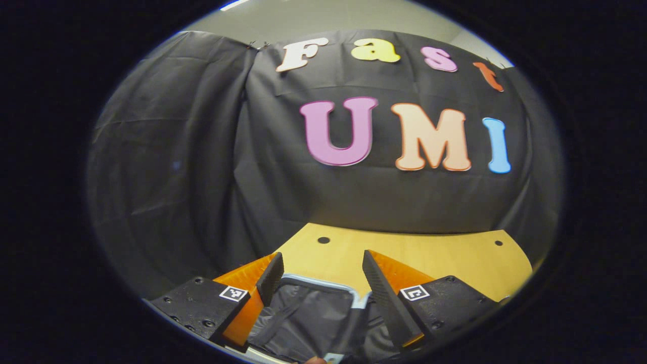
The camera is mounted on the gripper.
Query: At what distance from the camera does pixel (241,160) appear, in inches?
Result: 29.8 in
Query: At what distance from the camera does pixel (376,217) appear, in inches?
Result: 24.9 in
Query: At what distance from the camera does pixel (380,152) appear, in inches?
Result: 21.9 in
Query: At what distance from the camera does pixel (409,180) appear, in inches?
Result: 21.4 in
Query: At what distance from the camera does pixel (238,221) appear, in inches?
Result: 30.2 in
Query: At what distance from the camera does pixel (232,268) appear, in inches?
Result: 27.6 in
